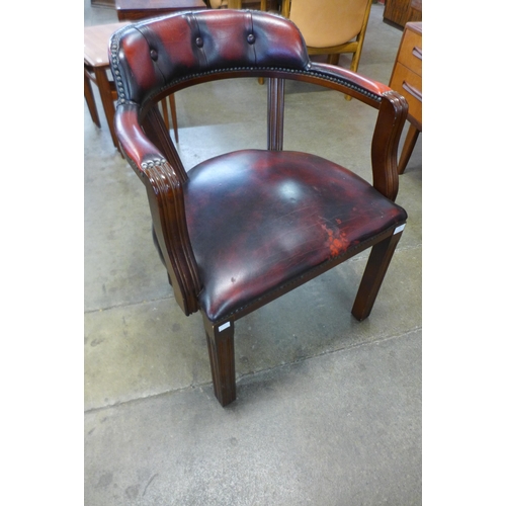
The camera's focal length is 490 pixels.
[INFO] the chair armrest at (161, 204) width estimate: 6.7cm
[INFO] distance from camera to the wooden chest of drawers at (410, 83): 181.9cm
[INFO] distance from camera to the button tufted leather backrest: 122.5cm
